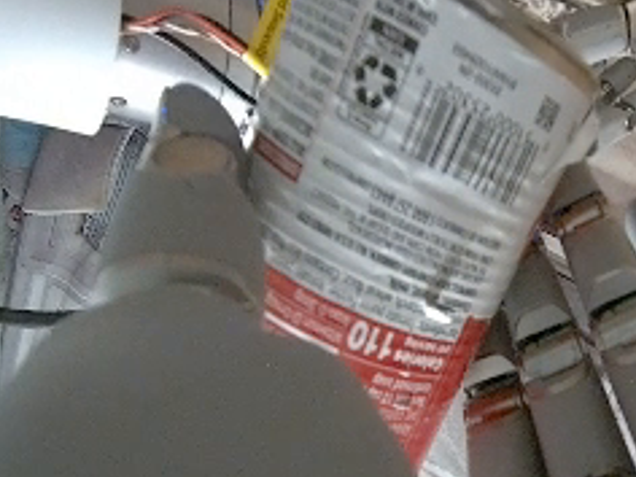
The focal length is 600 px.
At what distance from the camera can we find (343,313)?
0.107 metres

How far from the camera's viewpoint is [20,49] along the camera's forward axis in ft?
0.731

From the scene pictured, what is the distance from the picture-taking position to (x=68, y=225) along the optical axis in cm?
112.7

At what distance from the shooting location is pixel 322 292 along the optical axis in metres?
0.108

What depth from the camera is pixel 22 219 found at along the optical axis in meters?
1.144

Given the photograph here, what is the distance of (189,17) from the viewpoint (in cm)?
24.2
